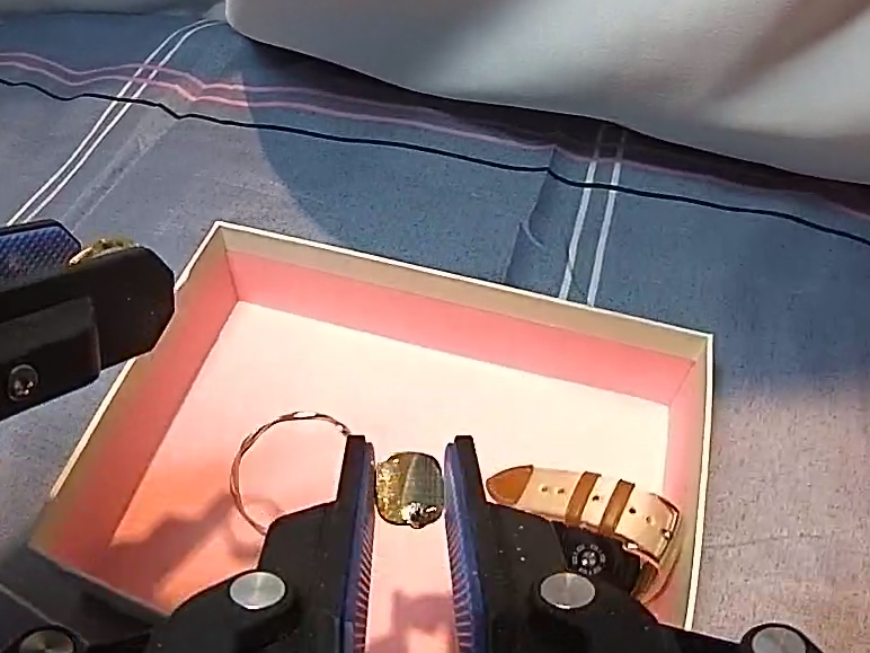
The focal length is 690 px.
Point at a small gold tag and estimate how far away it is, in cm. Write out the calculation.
Pixel: (408, 483)
Edge pixels: (410, 452), (410, 526)
Apparent size = 526 − 452 = 74 px
Physical size ≈ 1.4 cm
Distance from the camera = focal length × physical size / apparent size = 690 × 1.4 / 74 = 13.1 cm
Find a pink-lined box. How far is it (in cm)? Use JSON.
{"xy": [415, 355], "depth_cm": 29.0}
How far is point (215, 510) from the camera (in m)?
0.24
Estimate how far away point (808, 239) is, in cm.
31.3
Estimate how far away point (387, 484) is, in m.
0.12
